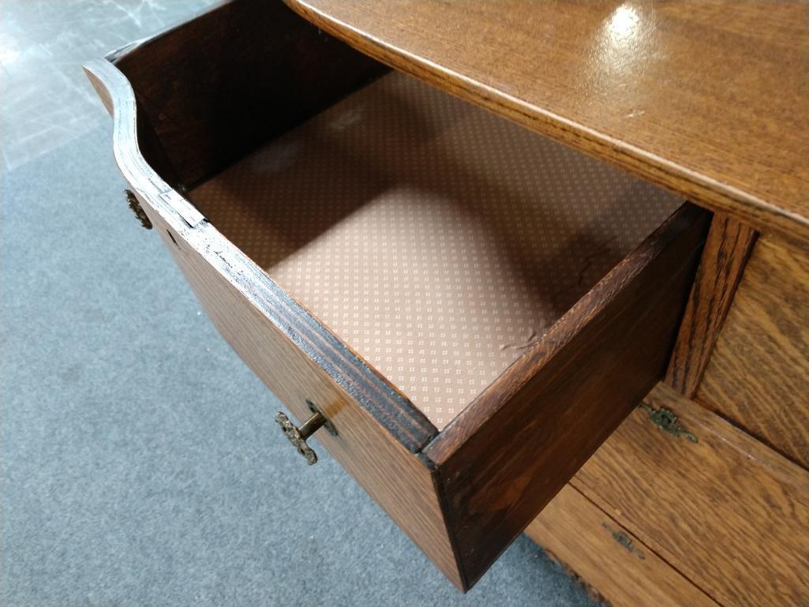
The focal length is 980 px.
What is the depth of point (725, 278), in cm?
74.6
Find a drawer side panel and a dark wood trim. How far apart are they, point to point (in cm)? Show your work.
Drawer side panel: pixel (563, 395), depth ≈ 72.1 cm
Dark wood trim: pixel (259, 280), depth ≈ 72.9 cm
Difference across the image ≈ 24.1 cm
Depth difference = 72.9 - 72.1 = 0.8 cm
Distance = sqrt(difference across the image^2 + depth difference^2) = sqrt(24.1^2 + 0.8^2) = 24.1 cm
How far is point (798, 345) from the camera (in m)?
0.72
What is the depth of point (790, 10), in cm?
78.0
